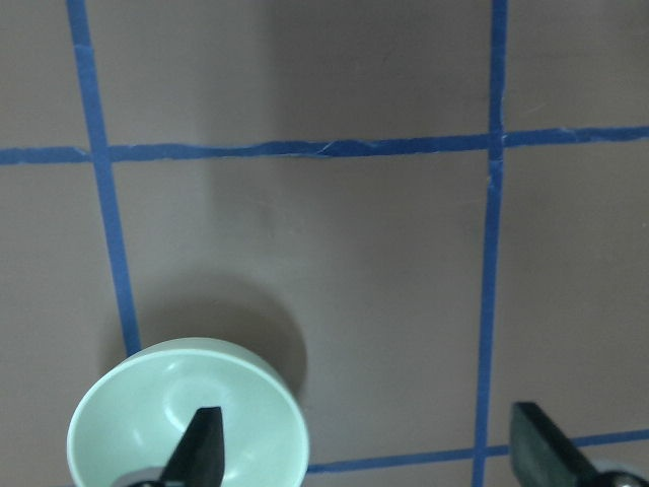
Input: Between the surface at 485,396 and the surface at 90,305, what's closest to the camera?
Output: The surface at 90,305.
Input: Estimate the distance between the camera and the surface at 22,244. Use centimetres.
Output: Roughly 28.3 cm.
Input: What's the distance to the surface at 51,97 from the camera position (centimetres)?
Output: Roughly 26.3 cm.
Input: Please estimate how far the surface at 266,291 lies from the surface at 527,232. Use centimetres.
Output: Roughly 17.9 cm.
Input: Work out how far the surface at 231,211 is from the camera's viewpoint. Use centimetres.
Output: Roughly 29.1 cm.
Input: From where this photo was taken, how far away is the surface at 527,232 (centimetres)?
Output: Roughly 31.6 cm.
